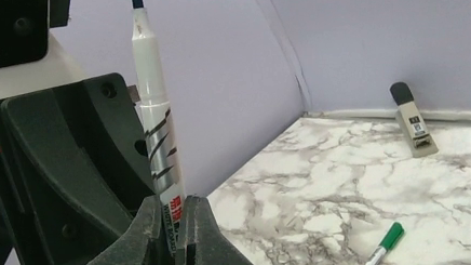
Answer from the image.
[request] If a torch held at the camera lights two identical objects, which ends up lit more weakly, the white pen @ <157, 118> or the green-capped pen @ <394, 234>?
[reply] The green-capped pen
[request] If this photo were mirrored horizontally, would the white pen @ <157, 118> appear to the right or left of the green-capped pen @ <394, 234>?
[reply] Right
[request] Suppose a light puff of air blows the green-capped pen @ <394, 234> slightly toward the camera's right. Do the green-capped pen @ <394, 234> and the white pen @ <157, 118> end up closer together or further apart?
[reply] Further apart
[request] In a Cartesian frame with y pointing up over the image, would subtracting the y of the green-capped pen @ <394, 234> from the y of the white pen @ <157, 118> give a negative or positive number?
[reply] Positive
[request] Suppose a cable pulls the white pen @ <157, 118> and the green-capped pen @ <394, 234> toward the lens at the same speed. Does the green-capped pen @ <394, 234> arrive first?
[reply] No
